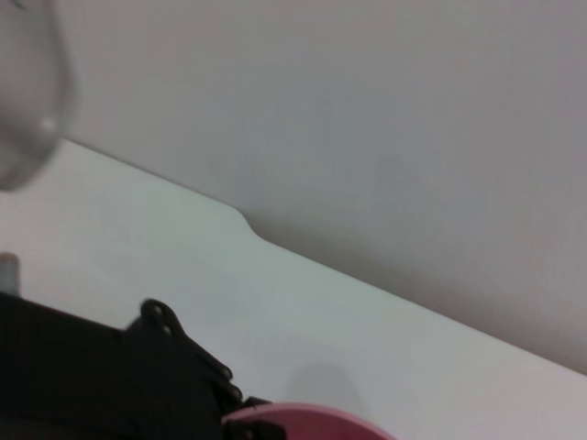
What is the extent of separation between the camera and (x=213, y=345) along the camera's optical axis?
1.404ft

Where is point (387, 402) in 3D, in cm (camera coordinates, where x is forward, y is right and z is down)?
(40.6, 6.4, 13.2)

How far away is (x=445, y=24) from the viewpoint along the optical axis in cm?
34.3

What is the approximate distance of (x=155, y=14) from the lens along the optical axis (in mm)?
434

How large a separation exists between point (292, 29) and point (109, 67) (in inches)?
7.44

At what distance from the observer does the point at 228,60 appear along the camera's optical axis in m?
0.432

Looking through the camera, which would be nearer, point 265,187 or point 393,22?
point 393,22

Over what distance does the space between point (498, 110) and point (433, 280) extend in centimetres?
18.0

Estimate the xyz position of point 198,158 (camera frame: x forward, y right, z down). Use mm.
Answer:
(519, -94, -59)

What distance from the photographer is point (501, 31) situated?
13.06 inches

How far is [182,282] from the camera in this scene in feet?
1.534

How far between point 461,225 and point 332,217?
114mm

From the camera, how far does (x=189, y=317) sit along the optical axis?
17.48 inches

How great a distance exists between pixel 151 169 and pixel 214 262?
0.438ft

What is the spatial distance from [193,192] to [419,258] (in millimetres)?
229

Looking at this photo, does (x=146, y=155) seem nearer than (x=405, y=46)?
No

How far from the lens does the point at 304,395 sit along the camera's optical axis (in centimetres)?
40.3

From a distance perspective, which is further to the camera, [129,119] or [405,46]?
[129,119]

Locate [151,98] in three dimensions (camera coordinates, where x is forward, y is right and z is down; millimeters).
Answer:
(493, -131, -109)

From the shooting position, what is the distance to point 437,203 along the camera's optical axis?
43.4 centimetres

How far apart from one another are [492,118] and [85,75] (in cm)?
35.7
